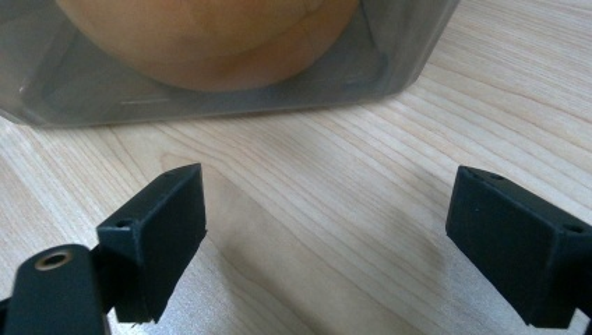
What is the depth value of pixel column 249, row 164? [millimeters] The z-distance from the camera to pixel column 249, row 164 is 126 millimeters.
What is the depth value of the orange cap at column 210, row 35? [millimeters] The z-distance from the camera to the orange cap at column 210, row 35 is 94 millimeters.
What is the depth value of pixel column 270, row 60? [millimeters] The z-distance from the camera to pixel column 270, row 60 is 108 millimeters.
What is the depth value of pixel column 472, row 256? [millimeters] The z-distance from the camera to pixel column 472, row 256 is 82 millimeters.
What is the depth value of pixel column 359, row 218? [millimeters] The z-distance from the camera to pixel column 359, row 218 is 113 millimeters.
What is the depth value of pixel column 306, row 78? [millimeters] The z-distance from the camera to pixel column 306, row 78 is 120 millimeters.
